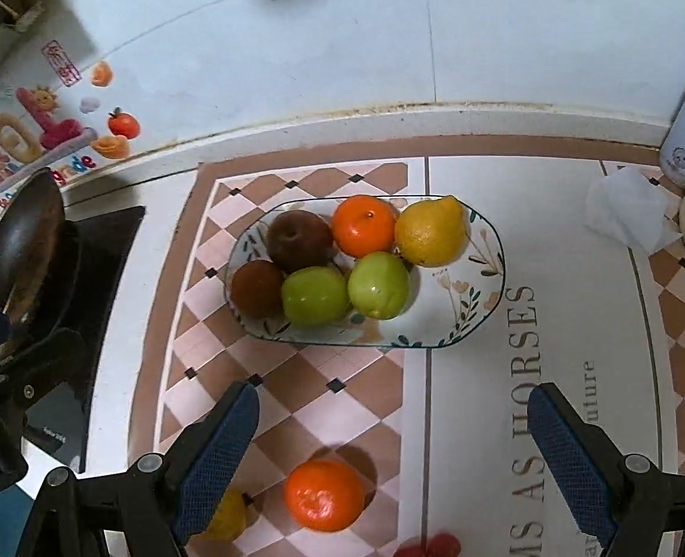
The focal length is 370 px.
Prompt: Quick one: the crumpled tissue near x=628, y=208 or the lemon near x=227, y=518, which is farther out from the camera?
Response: the crumpled tissue

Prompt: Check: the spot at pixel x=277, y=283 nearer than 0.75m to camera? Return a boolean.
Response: true

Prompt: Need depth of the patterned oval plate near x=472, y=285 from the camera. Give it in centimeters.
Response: approximately 32.5cm

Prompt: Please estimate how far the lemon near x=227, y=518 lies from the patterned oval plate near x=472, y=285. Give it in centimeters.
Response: approximately 30.4cm

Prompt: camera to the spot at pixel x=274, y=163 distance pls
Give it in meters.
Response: approximately 0.477m

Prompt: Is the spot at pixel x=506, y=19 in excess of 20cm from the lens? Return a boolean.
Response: true

